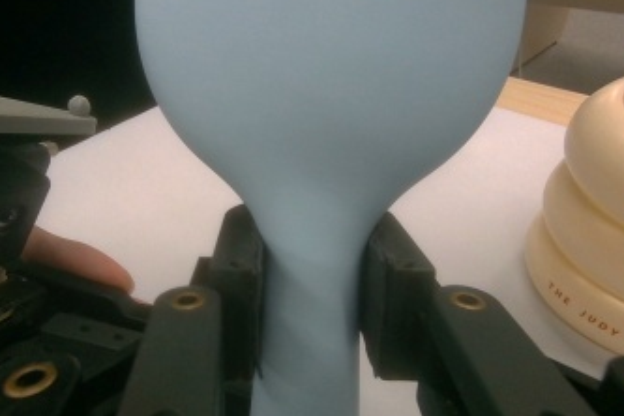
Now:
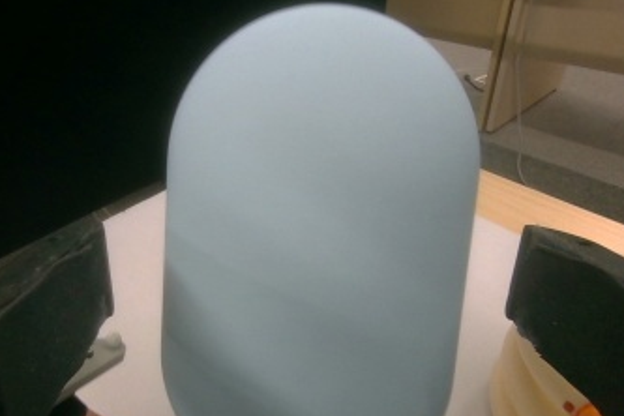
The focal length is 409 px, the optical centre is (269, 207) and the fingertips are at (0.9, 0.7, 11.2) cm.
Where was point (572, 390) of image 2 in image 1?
out of view
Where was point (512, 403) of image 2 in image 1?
[558, 247]
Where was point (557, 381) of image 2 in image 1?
out of view
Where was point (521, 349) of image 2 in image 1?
[571, 166]
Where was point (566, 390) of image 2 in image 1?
out of view
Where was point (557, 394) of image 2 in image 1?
out of view
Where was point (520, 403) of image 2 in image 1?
[568, 241]
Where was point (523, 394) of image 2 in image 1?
[574, 227]
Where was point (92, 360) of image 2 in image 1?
[54, 112]
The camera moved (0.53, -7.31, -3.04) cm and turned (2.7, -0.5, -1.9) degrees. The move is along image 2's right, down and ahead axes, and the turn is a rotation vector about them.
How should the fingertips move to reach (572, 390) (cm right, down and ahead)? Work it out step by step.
Same point in image 1: out of view, so can't triangulate
Estimated depth ≈ 16.5 cm
Right of the camera ≈ 12.4 cm
Down from the camera ≈ 7.5 cm
From the fingertips = (right, down, depth) − fingertips = (12.4, 7.5, 16.5) − (0.9, 0.7, 11.2) = (11.5, 6.8, 5.3) cm
Between the fingers? no
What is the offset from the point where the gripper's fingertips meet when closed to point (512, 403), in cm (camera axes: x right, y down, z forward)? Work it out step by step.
Same point in image 1: (558, 247)
Lens distortion: small
Without the rotation = (558, 247) rotated by (-2.7, 0.5, 1.9) degrees = (563, 277)
Disparity in y = 277 − 403 = -126 px
Pixels from centre = 277 − 207 = 70 px
Depth = (focal length × move down − pixels from centre × move ahead) / disparity = (409 × (-7.31) − 70 × (-3.04)) / (-126) = (-2989.79 − (-212.8)) / (-126) = -2776.99 / (-126) = 22.0 cm
Right of the camera ≈ 13.2 cm
Down from the camera ≈ 10.7 cm
From the fingertips = (right, down, depth) − fingertips = (13.2, 10.7, 22.0) − (0.9, 0.7, 11.2) = (12.3, 10.0, 10.8) cm
Between the fingers? no
